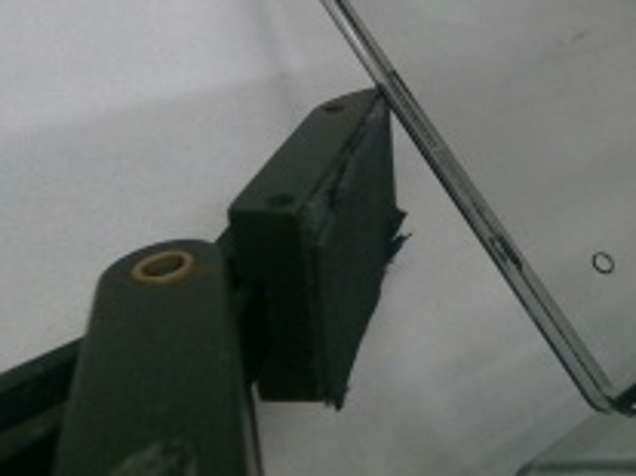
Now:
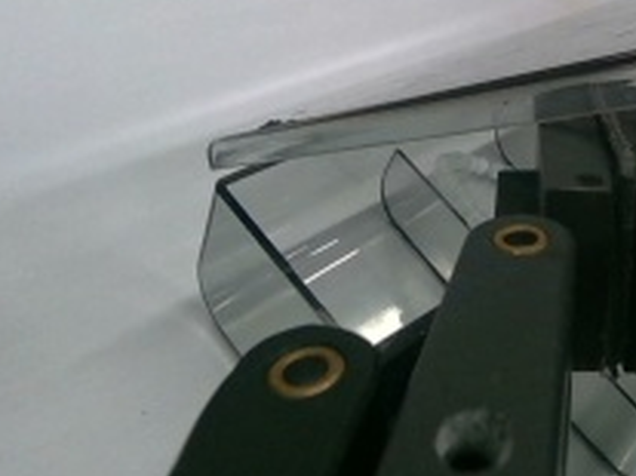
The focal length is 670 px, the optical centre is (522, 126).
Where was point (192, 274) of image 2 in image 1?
[479, 428]
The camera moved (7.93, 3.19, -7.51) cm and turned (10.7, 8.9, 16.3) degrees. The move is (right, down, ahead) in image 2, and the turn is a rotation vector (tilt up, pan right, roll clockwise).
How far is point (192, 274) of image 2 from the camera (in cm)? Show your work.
Match in image 1: (479, 428)
Lens distortion: small
With the camera's turn undone = (479, 428) rotated by (-10.7, -8.9, -16.3) degrees = (481, 614)
Parallax in y = 614 - 274 = 340 px
Pixels from centre = 614 - 126 = 488 px
Depth = (focal length · move down - pixels from centre · move ahead) / parallax = (670 · 3.19 - 488 · (-7.51)) / 340 = (2137.3 - (-3664.88)) / 340 = 5802.18 / 340 = 17.1 cm
